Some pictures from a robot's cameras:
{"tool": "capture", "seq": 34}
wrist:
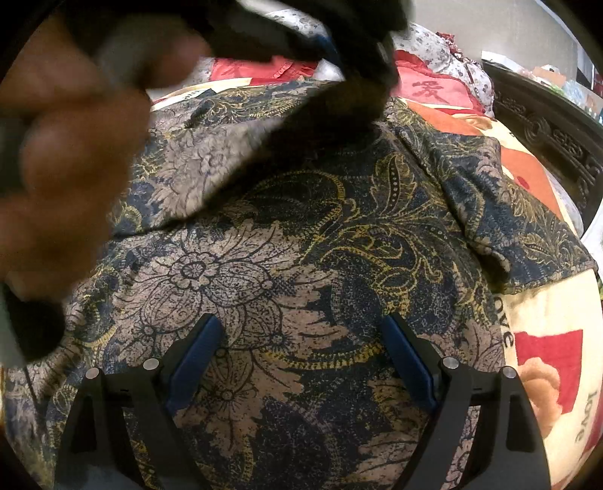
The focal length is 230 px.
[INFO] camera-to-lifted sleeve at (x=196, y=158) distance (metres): 0.19
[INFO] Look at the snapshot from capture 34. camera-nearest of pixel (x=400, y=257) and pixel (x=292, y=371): pixel (x=292, y=371)
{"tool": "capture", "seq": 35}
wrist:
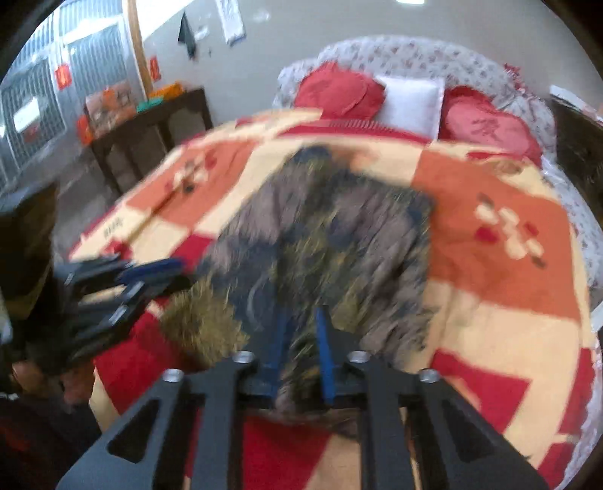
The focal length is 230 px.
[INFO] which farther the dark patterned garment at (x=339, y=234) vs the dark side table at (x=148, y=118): dark side table
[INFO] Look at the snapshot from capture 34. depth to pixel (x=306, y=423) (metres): 0.08
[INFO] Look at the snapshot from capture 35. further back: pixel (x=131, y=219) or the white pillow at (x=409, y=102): white pillow at (x=409, y=102)
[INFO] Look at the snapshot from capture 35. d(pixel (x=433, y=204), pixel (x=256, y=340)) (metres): 0.27
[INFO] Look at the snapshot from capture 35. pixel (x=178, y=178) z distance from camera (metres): 0.46
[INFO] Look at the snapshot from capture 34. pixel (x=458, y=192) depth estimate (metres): 0.14
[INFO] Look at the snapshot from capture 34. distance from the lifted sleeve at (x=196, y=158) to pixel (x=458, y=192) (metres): 0.23
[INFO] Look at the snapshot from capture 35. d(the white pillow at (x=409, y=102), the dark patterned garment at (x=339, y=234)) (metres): 0.72
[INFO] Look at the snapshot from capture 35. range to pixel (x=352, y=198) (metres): 0.26
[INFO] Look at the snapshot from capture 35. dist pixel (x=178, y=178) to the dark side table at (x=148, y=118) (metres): 1.39
